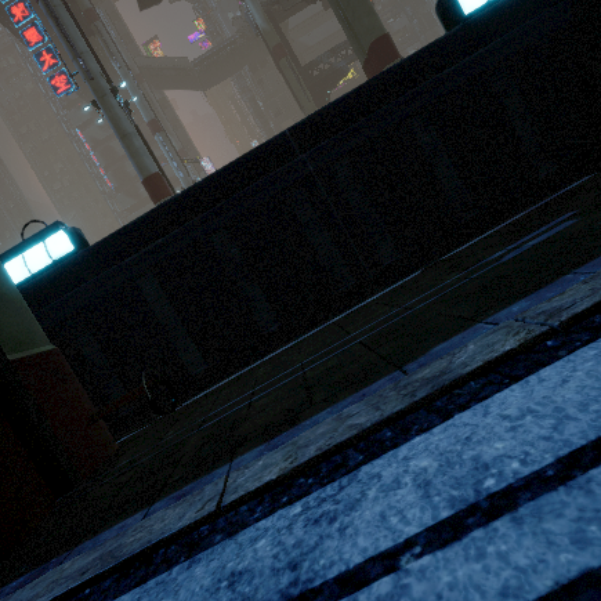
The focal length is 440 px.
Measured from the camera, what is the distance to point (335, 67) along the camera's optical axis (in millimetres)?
34339

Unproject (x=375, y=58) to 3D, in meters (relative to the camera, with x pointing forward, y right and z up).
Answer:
(18.27, 2.87, 9.50)

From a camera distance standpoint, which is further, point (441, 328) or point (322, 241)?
point (322, 241)

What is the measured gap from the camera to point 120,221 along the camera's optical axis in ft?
199

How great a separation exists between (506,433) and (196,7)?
68995mm

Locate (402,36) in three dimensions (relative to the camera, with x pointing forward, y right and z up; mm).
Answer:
(59541, 12843, 33591)

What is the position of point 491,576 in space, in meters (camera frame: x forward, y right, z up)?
(0.69, 0.30, -0.43)

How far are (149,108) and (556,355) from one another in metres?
36.8

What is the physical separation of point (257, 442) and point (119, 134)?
18.6m

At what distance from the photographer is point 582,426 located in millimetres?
936

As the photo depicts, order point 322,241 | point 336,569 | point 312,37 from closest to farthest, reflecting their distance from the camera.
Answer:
1. point 336,569
2. point 322,241
3. point 312,37

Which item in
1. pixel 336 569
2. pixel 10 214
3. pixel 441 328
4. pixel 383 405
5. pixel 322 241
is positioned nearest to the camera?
pixel 336 569

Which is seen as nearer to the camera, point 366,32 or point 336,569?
point 336,569

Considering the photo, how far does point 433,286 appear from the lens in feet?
11.2

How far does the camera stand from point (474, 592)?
0.68m

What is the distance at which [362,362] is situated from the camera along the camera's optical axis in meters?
2.36

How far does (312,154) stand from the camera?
4.67m

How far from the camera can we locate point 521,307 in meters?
1.87

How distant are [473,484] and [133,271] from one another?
434 centimetres

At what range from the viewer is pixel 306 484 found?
1384 mm

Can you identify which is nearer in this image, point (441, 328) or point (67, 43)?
point (441, 328)

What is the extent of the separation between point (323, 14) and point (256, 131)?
23306 mm

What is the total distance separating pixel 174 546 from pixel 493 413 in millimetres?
1096
